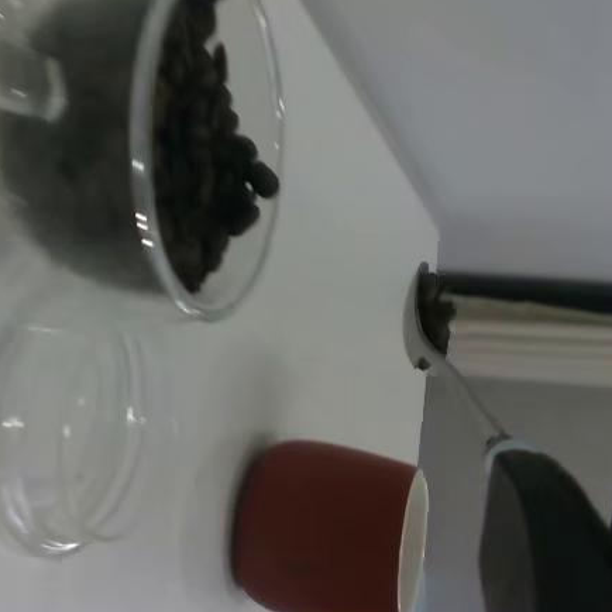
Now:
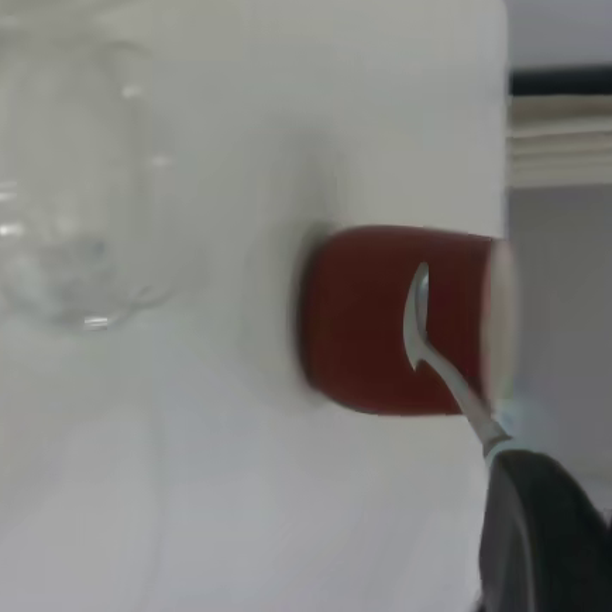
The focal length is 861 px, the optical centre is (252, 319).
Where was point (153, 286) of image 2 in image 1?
[113, 505]
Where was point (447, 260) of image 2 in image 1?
[372, 490]
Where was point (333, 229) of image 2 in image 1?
[272, 440]
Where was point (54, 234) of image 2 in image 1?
[39, 466]
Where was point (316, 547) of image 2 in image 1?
out of view
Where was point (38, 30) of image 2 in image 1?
[53, 296]
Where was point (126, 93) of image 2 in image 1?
[114, 339]
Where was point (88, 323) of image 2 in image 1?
[48, 546]
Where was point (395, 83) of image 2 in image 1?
[335, 305]
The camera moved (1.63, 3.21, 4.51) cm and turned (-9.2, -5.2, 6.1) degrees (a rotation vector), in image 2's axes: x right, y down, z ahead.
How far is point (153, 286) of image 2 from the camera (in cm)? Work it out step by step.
Match in image 1: (113, 505)
Lens distortion: small
Corrected for the turn = (113, 505) rotated by (9.2, 5.2, -6.1) degrees = (207, 372)
Shift in y = 372 - 286 = 86 px
Pixels from centre = 372 - 319 = 53 px
Depth = (focal length · move down - pixels from centre · move ahead) / shift = (861 · 3.21 - 53 · 4.51) / 86 = (2763.81 - 239.03) / 86 = 2524.78 / 86 = 29.4 cm
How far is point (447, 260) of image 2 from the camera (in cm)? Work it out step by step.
Match in image 1: (372, 490)
Lens distortion: small
Corrected for the turn = (372, 490) rotated by (9.2, 5.2, -6.1) degrees = (460, 334)
Shift in y = 334 - 260 = 74 px
Pixels from centre = 334 - 319 = 15 px
Depth = (focal length · move down - pixels from centre · move ahead) / shift = (861 · 3.21 - 15 · 4.51) / 74 = (2763.81 - 67.65) / 74 = 2696.16 / 74 = 36.4 cm
